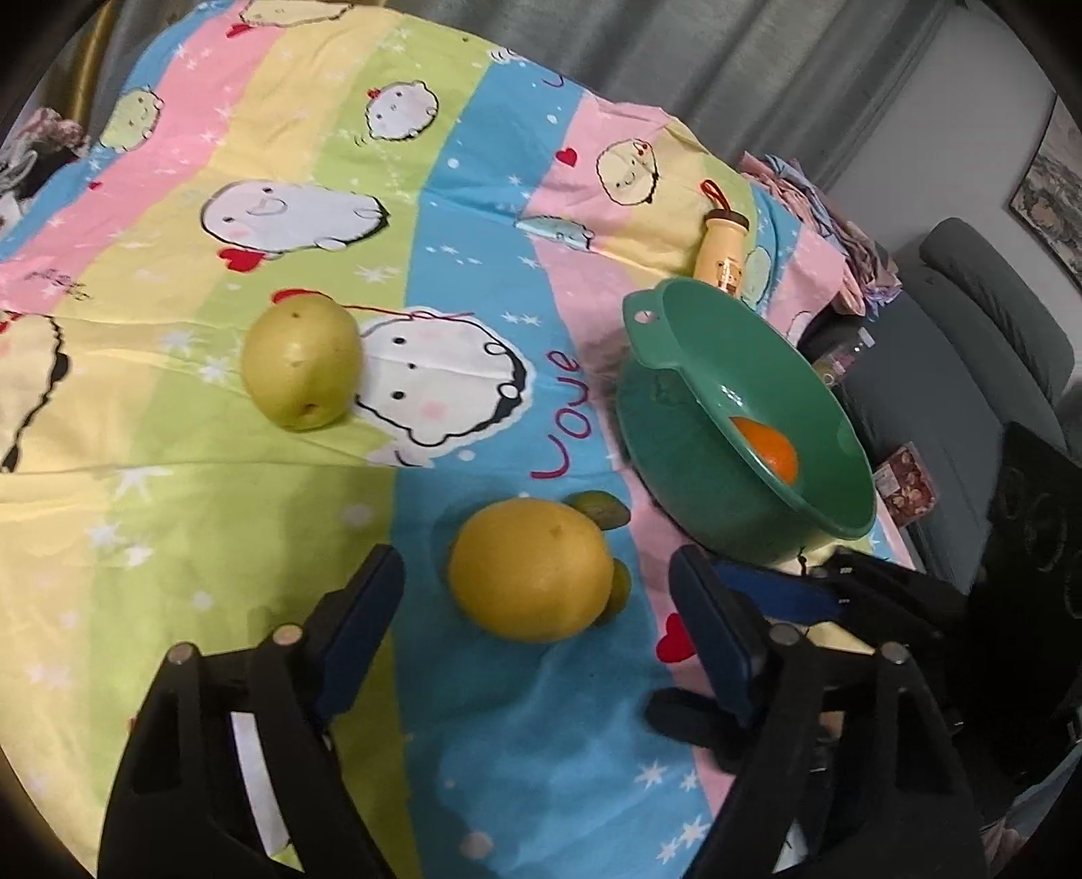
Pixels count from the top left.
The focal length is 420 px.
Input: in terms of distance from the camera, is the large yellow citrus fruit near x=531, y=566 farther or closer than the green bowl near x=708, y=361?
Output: closer
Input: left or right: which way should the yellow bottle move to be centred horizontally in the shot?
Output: left
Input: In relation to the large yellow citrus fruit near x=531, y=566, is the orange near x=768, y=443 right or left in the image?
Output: right
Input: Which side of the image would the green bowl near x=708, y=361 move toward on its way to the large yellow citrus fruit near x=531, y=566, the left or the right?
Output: left
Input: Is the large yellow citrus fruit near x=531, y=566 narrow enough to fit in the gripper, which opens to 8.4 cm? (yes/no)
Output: yes
